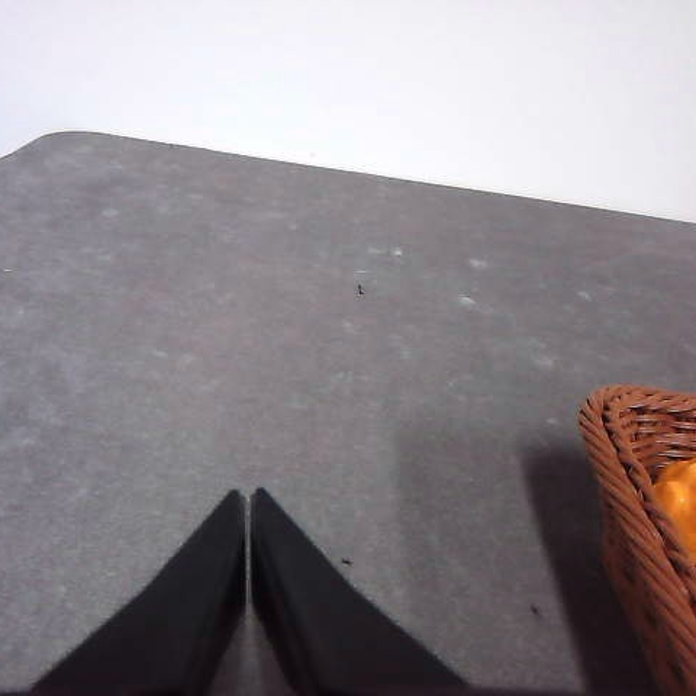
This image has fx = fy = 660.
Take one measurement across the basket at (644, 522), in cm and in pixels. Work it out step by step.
Physical span ≈ 10.4 cm
Edge pixels: (639, 386), (639, 638)
Span in pixels = 638 - 386 = 252 px
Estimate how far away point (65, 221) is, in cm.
53.6
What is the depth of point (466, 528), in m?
0.30
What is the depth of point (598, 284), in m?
0.54
